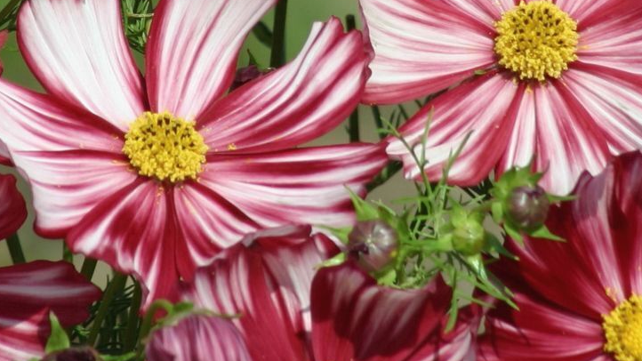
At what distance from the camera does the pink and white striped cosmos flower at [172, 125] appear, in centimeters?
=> 42.9 cm
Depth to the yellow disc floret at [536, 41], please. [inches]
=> 17.1 in
